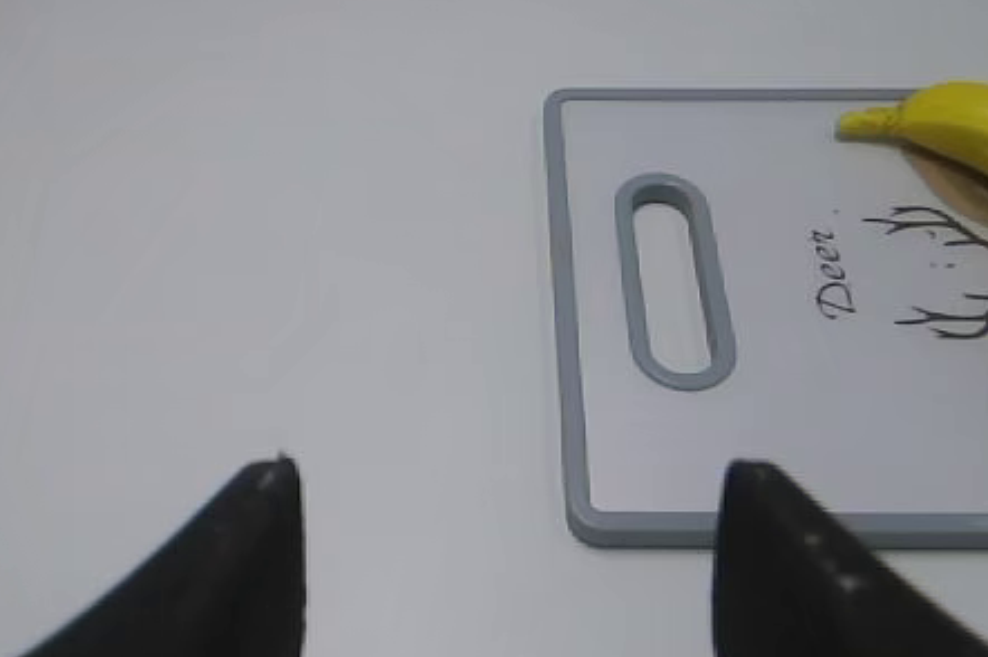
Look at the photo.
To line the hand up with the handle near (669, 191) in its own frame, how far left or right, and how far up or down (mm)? 73 millimetres right; 67 millimetres down
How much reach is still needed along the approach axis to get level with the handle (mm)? 350 millimetres
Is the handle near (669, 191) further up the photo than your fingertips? yes
